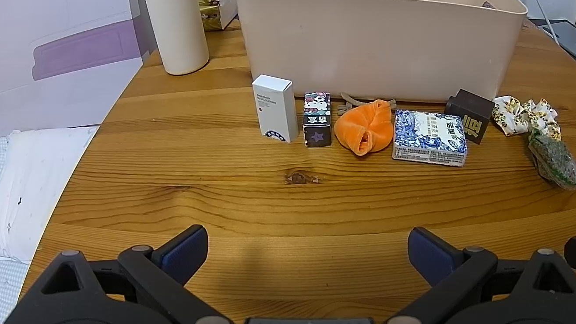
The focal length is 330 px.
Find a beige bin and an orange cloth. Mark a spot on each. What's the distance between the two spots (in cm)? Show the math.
Beige bin: pixel (360, 26), depth ≈ 26.8 cm
Orange cloth: pixel (365, 129), depth ≈ 27.3 cm
Offset in the image plane ≈ 9.0 cm
Depth offset = 27.3 - 26.8 = 0.5 cm
Straight-line distance = √(offset in the image plane² + depth offset²) = √(9.0² + 0.5²) = 9.0 cm
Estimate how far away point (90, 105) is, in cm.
72.1
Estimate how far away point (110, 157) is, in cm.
29.9
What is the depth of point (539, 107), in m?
0.290
